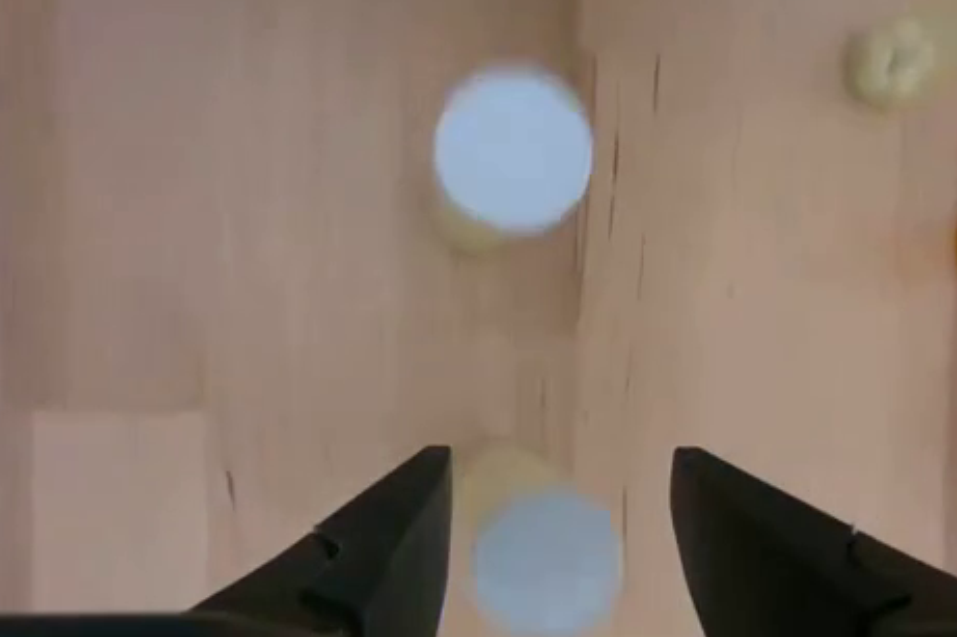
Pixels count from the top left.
The distance from the camera to the white cap @ (513, 148) is 12.9 centimetres.
Width-wise, the white cap @ (513, 148) comes in at 3.0 centimetres.
